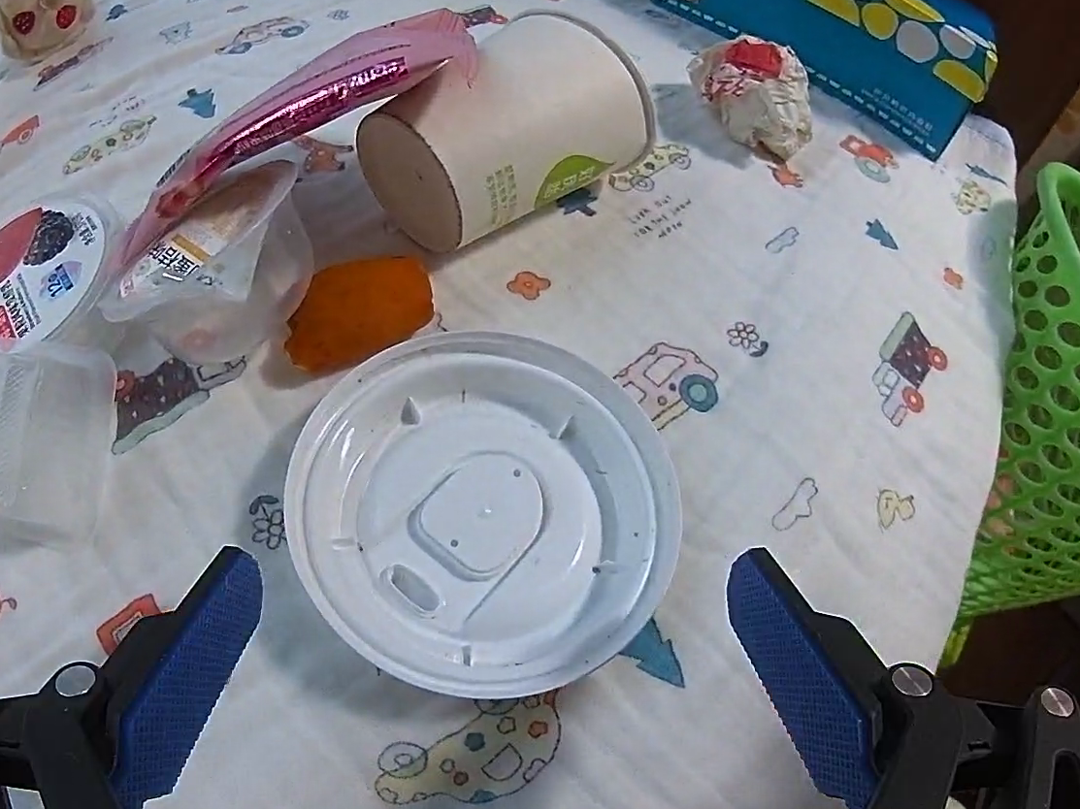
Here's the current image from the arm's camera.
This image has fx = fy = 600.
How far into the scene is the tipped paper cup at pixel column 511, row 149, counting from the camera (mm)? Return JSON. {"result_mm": 170}
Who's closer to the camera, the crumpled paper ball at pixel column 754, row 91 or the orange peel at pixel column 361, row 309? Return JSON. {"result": "orange peel"}
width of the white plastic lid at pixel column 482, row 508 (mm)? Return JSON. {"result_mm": 98}
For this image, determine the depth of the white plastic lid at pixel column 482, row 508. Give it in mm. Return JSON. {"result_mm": 156}
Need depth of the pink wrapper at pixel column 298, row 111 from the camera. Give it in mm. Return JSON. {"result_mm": 140}
